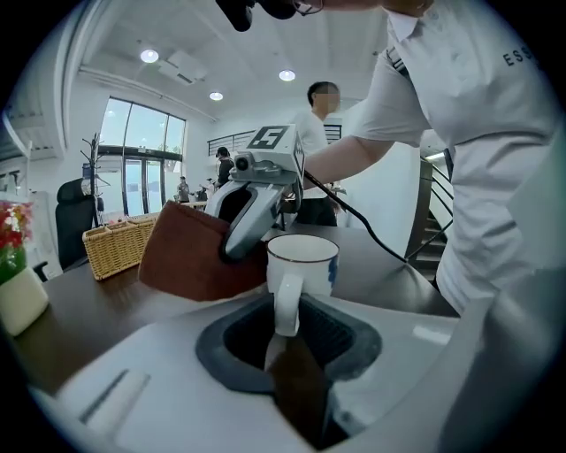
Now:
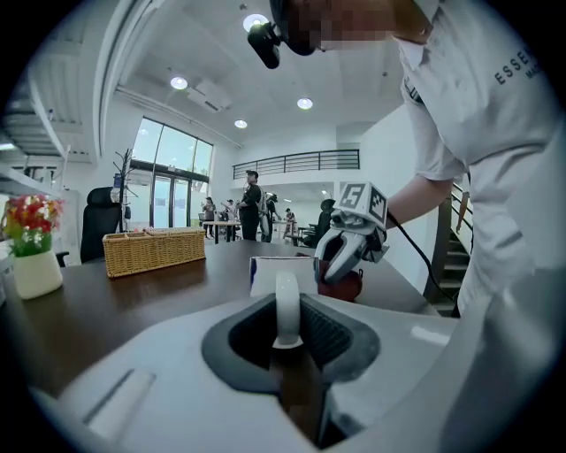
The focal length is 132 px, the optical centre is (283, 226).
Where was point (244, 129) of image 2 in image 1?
[220, 101]
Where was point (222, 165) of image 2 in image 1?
[196, 142]
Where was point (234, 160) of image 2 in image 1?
[209, 135]
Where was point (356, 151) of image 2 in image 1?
[338, 127]
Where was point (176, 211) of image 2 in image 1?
[150, 195]
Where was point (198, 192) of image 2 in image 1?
[172, 172]
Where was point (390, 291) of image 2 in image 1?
[381, 261]
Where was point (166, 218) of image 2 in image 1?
[141, 205]
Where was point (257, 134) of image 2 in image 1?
[234, 107]
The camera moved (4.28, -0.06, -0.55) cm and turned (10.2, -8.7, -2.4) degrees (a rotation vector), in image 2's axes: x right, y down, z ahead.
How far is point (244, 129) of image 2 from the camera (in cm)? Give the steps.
Match in image 1: (220, 101)
Lens distortion: too large to triangulate
Depth ≈ 523.7 cm
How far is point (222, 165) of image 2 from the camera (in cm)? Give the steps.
Match in image 1: (196, 142)
Lens distortion: too large to triangulate
Depth ≈ 579.5 cm
